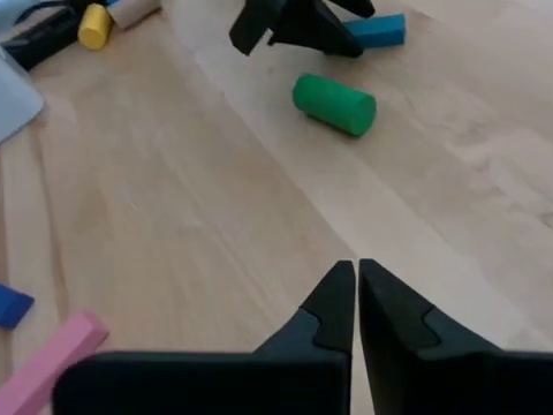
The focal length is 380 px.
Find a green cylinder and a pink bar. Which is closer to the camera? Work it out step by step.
Green cylinder: at (341, 105), depth ≈ 26.7 cm
Pink bar: at (29, 391), depth ≈ 22.7 cm
Depths: 22.7 < 26.7
Closer to the camera: pink bar
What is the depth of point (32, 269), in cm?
30.5
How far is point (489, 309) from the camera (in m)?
0.193
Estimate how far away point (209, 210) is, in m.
0.284
